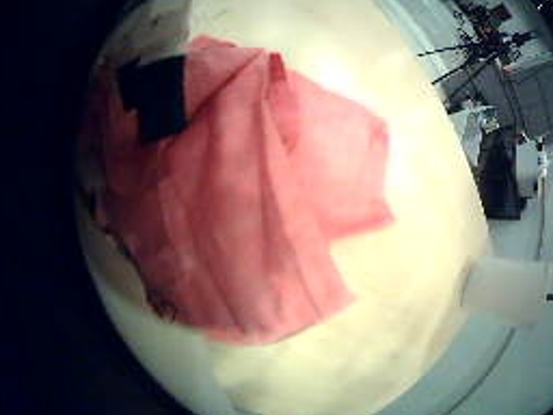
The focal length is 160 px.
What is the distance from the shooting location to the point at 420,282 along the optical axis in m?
0.188

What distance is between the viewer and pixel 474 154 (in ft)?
1.605

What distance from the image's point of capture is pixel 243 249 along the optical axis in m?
0.157

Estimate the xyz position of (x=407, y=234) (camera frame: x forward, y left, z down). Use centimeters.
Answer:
(17.8, -17.4, 4.8)

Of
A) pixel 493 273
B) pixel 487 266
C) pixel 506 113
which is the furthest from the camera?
pixel 506 113

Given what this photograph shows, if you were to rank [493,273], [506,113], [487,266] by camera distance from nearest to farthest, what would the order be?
[493,273]
[487,266]
[506,113]

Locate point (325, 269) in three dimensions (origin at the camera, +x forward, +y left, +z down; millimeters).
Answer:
(160, -43, 63)

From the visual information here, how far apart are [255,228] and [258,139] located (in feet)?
0.253

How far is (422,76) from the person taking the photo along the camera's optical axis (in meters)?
0.149

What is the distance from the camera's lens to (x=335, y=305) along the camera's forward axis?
168 millimetres

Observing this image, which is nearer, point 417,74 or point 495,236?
point 417,74

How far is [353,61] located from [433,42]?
2.456 m

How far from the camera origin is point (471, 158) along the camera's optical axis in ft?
1.649

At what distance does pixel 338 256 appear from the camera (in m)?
0.179

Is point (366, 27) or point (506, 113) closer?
point (366, 27)

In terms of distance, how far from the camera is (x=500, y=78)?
4.47 inches

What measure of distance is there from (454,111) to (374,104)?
1580mm

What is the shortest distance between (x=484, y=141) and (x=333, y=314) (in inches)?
63.92

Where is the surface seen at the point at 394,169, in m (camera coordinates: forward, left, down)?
(0.168, -0.149, -0.047)

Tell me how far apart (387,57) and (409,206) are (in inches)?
10.07

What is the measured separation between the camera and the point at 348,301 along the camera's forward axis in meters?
0.167

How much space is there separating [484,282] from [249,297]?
0.459 meters

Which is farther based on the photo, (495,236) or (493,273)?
(495,236)
